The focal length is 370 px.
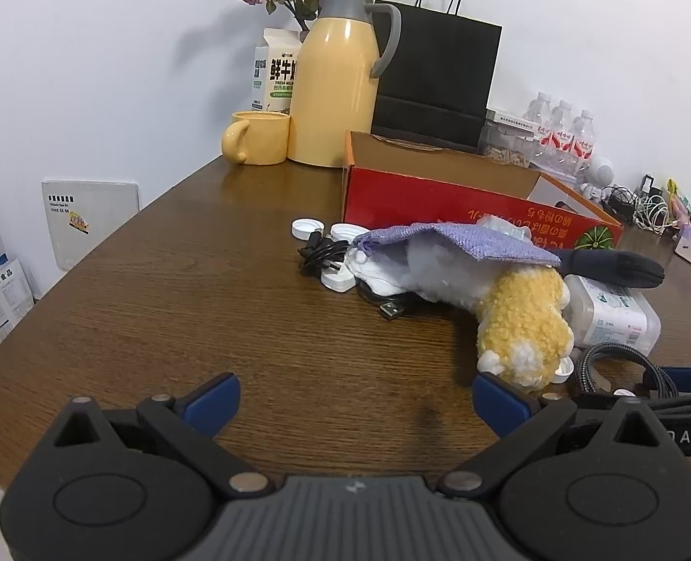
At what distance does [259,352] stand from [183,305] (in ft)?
0.228

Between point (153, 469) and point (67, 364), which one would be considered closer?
point (153, 469)

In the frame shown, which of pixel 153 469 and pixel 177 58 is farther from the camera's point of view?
pixel 177 58

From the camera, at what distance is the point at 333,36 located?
0.467m

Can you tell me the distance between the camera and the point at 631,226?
0.680 m

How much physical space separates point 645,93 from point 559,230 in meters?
0.764

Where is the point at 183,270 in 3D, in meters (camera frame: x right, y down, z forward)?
(-0.128, -0.008, 0.268)

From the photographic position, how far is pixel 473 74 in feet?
1.933

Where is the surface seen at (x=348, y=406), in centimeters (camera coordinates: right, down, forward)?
(0.1, 6.5, 18.1)

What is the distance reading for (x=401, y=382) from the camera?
7.86 inches

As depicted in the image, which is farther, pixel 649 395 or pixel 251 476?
pixel 649 395

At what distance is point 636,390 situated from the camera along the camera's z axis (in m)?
0.204

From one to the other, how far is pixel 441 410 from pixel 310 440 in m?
0.073

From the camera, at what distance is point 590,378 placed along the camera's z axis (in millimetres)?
200

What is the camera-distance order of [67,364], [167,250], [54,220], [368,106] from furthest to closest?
[54,220] → [368,106] → [167,250] → [67,364]

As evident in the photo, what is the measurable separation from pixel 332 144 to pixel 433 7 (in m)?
0.438

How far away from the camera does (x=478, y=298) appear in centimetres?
22.7

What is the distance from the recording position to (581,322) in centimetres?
23.0

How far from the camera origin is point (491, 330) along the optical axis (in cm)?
19.1

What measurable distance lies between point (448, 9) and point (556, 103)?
0.335 meters

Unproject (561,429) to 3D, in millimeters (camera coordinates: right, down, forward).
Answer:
(53, 37, 74)

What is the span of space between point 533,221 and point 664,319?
8.54 inches

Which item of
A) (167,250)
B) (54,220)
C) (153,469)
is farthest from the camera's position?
(54,220)
